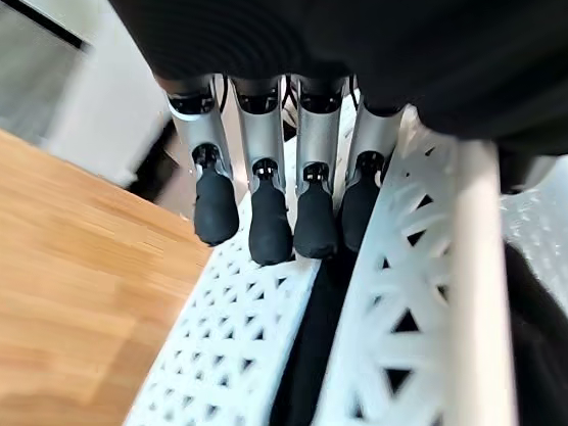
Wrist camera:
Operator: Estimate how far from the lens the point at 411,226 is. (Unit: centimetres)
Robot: The camera sees the point at 411,226 at a depth of 7.6 cm.
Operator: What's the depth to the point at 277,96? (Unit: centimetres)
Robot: Looking through the camera, the point at 277,96 is about 10.9 cm away.
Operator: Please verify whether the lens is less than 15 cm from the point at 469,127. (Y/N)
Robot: Y.
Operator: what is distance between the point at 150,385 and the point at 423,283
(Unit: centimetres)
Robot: A straight line from the point at 150,385 to the point at 423,283 would be 10.8 cm long.
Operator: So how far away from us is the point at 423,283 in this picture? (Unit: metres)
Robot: Relative to the camera, the point at 423,283 sits at a depth of 0.064 m.
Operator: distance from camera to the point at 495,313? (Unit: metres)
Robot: Along the camera's viewing axis, the point at 495,313 is 0.052 m out.
